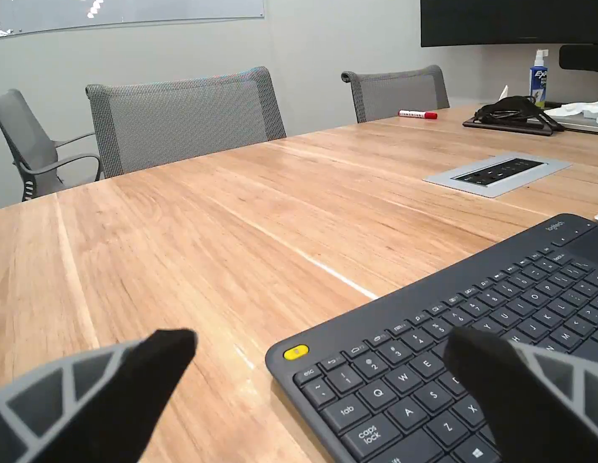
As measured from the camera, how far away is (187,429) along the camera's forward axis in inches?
8.71

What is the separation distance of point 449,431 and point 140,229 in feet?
1.425

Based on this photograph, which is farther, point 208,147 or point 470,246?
point 208,147

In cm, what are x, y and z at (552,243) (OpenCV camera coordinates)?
(22.3, 1.1, 33.5)

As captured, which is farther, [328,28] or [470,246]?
[328,28]

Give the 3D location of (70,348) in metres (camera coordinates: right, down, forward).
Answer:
(-0.172, 0.088, 0.297)

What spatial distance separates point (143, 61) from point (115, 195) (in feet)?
6.764

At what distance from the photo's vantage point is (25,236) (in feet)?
1.737

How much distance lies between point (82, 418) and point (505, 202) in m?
0.517

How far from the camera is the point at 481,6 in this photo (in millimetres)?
1291

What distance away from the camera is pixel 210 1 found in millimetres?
2459

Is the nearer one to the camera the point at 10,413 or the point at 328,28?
the point at 10,413

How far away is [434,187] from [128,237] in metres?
0.411

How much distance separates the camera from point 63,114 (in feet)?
7.336

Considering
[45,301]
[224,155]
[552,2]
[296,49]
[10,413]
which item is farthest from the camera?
[296,49]

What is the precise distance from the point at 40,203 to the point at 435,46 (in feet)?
4.711

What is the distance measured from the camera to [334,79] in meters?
2.273

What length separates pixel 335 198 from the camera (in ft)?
1.815

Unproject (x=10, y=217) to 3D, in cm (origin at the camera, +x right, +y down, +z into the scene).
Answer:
(-45.9, -2.2, 61.8)

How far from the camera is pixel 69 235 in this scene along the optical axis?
0.517m

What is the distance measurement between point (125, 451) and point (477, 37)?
5.245 ft

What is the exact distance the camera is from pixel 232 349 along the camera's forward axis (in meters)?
0.282

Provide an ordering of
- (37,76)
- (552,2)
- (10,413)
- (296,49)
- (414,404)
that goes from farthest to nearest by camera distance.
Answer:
(296,49) > (37,76) > (552,2) > (414,404) > (10,413)
